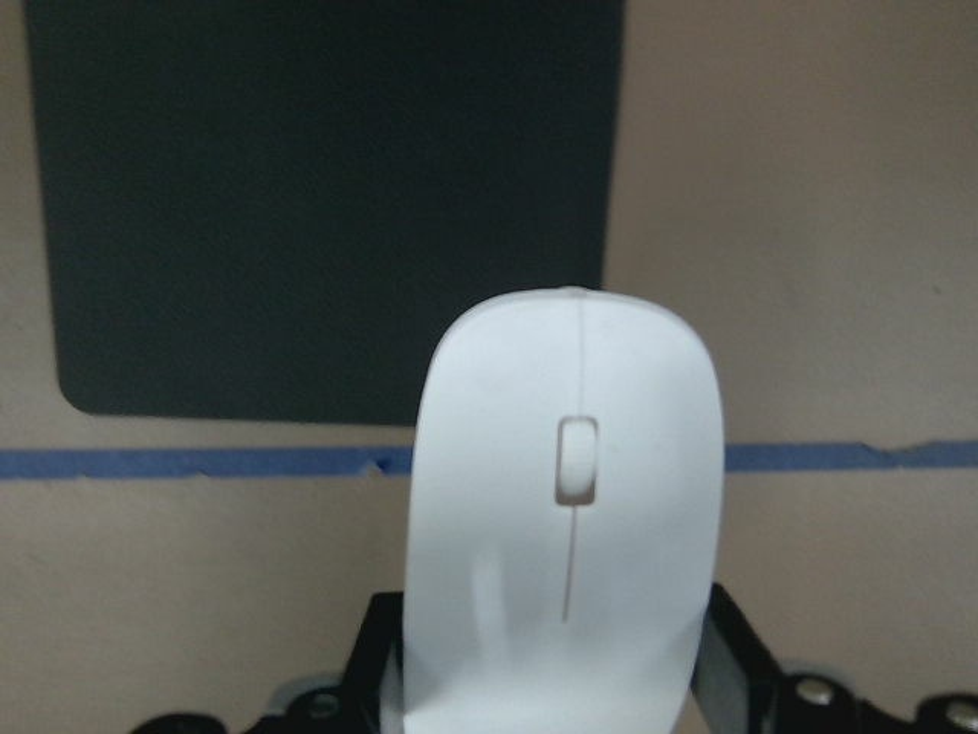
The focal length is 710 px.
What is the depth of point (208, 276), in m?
0.206
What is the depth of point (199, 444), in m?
0.220
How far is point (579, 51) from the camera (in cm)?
19.9
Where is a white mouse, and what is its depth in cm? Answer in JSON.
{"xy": [569, 477], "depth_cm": 13.2}
